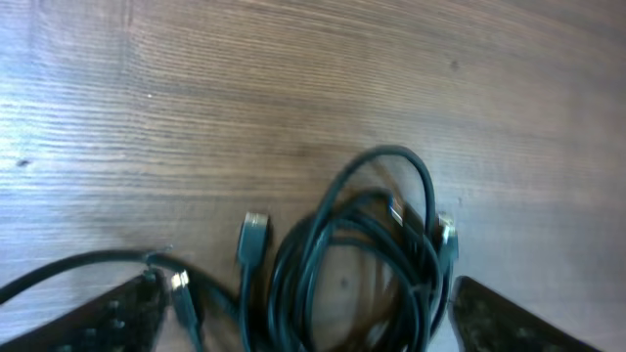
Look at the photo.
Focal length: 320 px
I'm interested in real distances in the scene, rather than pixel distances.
d(the point at (20, 328), the point at (206, 50))	16.0 centimeters.
d(the point at (397, 69), the point at (107, 225))	19.2 centimeters.
d(the point at (147, 245), the point at (162, 169))	4.0 centimeters.
